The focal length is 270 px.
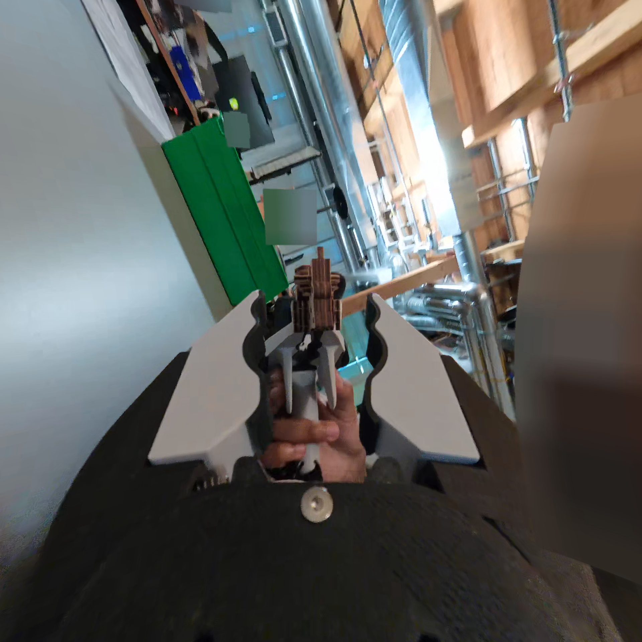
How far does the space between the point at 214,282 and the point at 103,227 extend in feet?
0.758

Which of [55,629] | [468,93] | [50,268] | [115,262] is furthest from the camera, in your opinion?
[468,93]

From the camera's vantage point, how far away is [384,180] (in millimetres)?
4425

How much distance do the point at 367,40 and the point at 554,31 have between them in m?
3.685

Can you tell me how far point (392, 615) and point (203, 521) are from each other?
0.108 feet

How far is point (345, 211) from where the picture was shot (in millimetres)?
3368

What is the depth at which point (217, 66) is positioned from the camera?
489.7cm

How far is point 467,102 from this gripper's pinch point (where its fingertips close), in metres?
3.979

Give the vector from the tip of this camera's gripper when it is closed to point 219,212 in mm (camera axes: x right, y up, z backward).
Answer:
(-160, 158, -274)

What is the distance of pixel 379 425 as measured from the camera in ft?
0.232

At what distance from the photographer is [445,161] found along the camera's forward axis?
8.072 ft

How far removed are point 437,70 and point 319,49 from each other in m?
3.095

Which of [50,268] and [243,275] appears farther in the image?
[243,275]

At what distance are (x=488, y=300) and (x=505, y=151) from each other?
161.1cm

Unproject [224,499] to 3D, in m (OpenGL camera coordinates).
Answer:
(-0.018, -0.034, -0.051)

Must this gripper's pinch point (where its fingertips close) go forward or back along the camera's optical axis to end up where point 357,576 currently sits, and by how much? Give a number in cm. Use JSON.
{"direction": "back", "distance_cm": 11.1}

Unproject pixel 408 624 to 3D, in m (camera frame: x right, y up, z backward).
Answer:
(0.012, -0.043, -0.038)

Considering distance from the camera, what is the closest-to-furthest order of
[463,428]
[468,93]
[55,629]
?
[55,629]
[463,428]
[468,93]

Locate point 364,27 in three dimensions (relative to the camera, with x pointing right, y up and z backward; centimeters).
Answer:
(65.9, 442.9, -406.5)

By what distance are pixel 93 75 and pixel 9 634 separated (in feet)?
1.242

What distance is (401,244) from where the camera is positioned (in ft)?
14.196

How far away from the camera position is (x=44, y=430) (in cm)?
8.6

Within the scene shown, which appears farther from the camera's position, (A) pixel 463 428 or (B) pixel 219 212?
(B) pixel 219 212

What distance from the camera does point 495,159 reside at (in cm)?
283.1

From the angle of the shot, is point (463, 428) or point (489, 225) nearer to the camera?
point (463, 428)

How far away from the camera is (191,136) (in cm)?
40.6

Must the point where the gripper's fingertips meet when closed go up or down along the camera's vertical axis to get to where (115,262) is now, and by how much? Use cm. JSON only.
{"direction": "up", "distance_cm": 2.1}
